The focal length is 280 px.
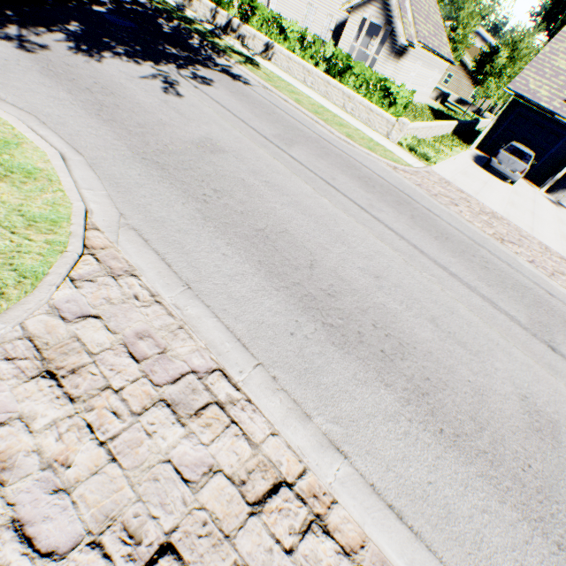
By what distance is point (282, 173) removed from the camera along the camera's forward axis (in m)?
6.84

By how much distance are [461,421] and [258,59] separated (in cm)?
1657

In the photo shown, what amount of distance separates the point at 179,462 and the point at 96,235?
9.73 ft

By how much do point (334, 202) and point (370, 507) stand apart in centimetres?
577

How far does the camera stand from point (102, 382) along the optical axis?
8.63ft

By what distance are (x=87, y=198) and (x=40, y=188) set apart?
0.52 meters

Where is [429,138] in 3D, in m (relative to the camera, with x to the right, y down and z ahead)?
(8.56, -8.45, 16.55)

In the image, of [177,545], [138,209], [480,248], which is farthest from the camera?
[480,248]

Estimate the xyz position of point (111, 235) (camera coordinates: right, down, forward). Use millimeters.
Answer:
(-2305, -637, 3812)

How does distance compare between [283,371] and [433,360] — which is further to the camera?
[433,360]

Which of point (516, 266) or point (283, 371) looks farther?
point (516, 266)

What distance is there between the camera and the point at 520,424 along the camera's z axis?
4.21 meters

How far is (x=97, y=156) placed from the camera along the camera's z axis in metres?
4.84

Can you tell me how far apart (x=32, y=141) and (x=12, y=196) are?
143cm

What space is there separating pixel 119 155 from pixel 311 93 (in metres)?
11.1

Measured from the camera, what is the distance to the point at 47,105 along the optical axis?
5.24 metres

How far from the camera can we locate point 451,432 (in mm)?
3664

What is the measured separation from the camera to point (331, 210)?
647 centimetres

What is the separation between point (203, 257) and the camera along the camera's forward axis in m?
4.14

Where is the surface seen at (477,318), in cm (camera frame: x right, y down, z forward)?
(389, 72, 568)

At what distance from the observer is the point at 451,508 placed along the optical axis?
3029mm

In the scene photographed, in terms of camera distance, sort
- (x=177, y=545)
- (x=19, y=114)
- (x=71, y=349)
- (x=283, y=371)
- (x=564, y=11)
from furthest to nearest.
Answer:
(x=564, y=11)
(x=19, y=114)
(x=283, y=371)
(x=71, y=349)
(x=177, y=545)

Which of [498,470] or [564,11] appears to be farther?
[564,11]
